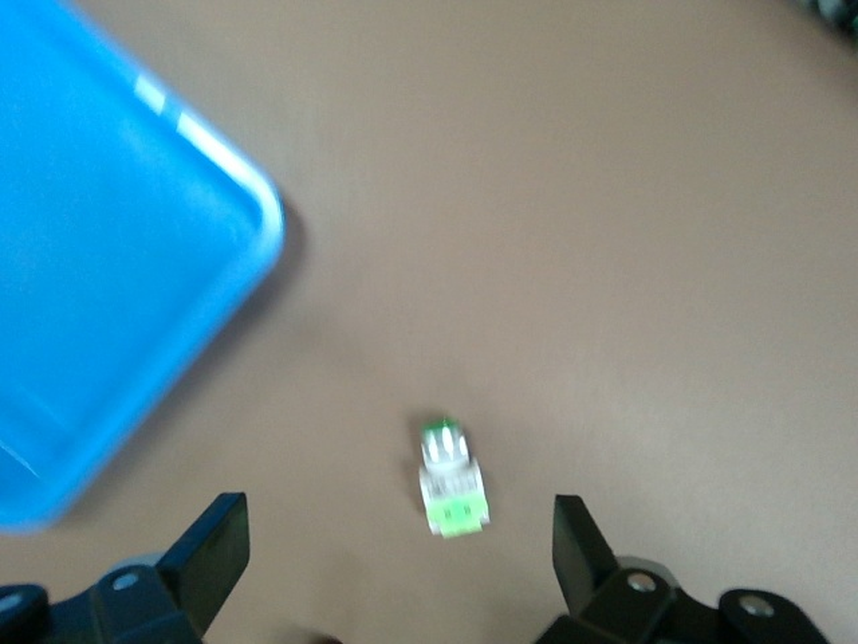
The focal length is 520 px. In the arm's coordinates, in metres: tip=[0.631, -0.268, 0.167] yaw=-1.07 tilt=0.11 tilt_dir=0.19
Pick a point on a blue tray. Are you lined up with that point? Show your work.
Blue tray: pixel (141, 228)
Going straight down, the gripper lands at: (409, 429)
Gap right in the picture ≈ -0.167 m
Gap up in the picture ≈ 0.130 m
Picture right, in the arm's axes = (cos(yaw), sin(yaw)) = (cos(-1.07), sin(-1.07)) = (0.480, -0.877)
Picture up, in the arm's axes = (-sin(yaw), cos(yaw)) = (0.877, 0.480)
Move = gap right × picture right + gap up × picture up = -0.167 × (0.480, -0.877) + 0.130 × (0.877, 0.480) = (0.034, 0.209) m
New position = tip + move = (0.631, -0.268) + (0.034, 0.209) = (0.665, -0.059) m
Length of the move = √(0.034² + 0.209²) = 0.212 m
Lined up (within 0.02 m)? 0.212 ≥ 0.02, so no
